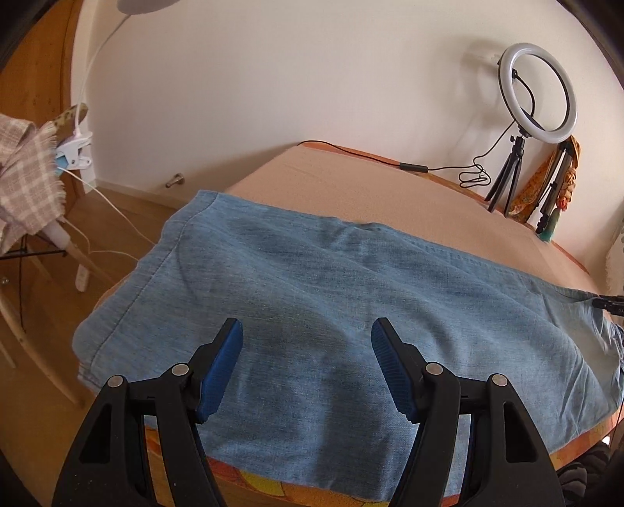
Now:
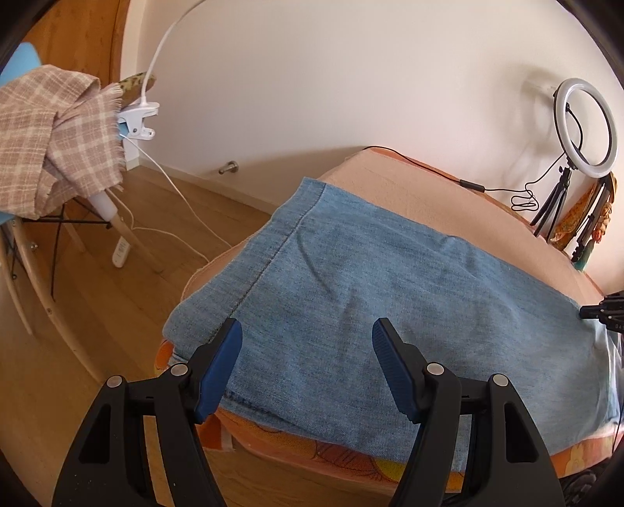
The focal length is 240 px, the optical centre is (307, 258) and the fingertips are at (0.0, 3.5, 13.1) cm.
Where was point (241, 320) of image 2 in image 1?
[122, 332]
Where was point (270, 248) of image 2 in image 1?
[153, 265]
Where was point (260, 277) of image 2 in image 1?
[141, 293]
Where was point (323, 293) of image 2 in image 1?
[191, 300]
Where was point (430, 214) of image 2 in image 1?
[348, 204]
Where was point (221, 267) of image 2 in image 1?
[117, 288]
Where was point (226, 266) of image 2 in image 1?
[120, 287]
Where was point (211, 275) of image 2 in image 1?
[108, 296]
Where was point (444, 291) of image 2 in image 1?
[323, 291]
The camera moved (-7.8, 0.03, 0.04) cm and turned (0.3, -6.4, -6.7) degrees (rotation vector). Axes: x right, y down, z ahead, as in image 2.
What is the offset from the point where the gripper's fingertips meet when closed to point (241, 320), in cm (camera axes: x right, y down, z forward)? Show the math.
Same point in image 1: (122, 332)
Lens distortion: too large to triangulate
Estimated depth: about 13.3 cm
Right of the camera: about -3.9 cm
Down from the camera: about 3.6 cm
From the fingertips = (right, down, depth) - fingertips = (-3.9, 3.6, 13.3) - (0.0, 3.5, 13.1) = (-3.9, 0.1, 0.2) cm
Would closing now pinch that exact spot? maybe
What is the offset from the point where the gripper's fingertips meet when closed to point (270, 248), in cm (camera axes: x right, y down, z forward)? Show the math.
Same point in image 1: (153, 265)
Lens distortion: too large to triangulate
Estimated depth: about 18.3 cm
Right of the camera = (x - centre x) * depth / focal length = (270 - 307) * 18.3 / 240 = -2.8 cm
Down from the camera = (y - centre y) * depth / focal length = (248 - 258) * 18.3 / 240 = -0.8 cm
From the fingertips = (right, down, depth) - fingertips = (-2.8, -0.8, 18.3) - (0.0, 3.5, 13.1) = (-2.8, -4.3, 5.2) cm
Would closing now pinch that exact spot? no
